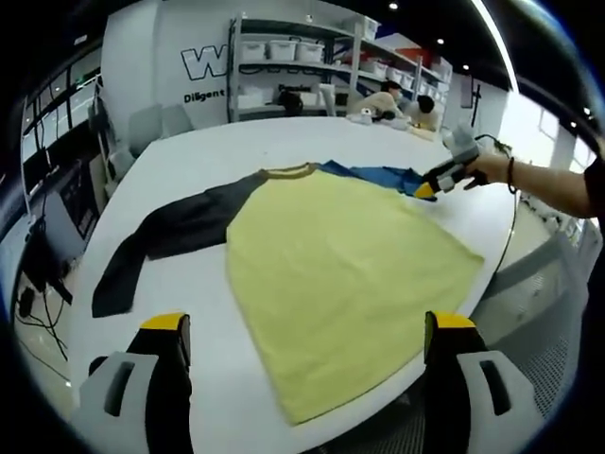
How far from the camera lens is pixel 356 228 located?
0.307 metres

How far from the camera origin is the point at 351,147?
650 millimetres

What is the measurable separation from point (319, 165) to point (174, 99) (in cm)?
245.3

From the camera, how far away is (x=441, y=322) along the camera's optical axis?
82 millimetres

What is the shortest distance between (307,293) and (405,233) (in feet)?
0.642

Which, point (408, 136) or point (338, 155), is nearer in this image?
point (338, 155)

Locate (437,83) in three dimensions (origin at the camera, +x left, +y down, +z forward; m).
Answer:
(-2.943, -3.228, 2.920)

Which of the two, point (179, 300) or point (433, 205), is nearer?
point (179, 300)

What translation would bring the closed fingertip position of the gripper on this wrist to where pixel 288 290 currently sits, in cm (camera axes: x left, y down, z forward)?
(1.8, 2.1, 9.2)

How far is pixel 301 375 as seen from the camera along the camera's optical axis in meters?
0.144

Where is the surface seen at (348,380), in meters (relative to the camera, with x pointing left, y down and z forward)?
(-0.038, 0.140, 0.140)

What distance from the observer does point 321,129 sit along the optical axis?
2.761ft

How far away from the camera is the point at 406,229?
31.2 centimetres

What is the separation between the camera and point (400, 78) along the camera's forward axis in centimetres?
233.5

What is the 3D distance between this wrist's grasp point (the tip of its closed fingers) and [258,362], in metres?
0.091

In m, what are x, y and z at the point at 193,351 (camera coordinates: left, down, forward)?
(0.114, 0.125, 0.148)

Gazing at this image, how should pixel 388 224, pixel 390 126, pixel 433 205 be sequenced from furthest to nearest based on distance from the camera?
pixel 390 126 → pixel 433 205 → pixel 388 224

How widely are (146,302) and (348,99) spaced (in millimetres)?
2841

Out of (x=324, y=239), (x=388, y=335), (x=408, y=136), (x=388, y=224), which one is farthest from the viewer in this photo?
(x=408, y=136)

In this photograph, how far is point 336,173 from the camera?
1.473ft

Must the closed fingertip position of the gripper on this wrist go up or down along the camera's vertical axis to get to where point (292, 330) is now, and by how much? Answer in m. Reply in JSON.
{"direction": "down", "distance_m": 0.052}

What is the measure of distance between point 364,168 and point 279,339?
44.9cm

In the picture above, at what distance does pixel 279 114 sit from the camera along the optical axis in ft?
7.255

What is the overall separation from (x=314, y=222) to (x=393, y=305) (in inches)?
6.66

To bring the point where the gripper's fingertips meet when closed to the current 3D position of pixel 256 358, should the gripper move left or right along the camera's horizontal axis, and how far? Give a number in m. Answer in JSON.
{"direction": "left", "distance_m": 0.045}

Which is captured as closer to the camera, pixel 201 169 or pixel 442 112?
pixel 201 169

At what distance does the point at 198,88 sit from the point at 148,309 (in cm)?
265.4
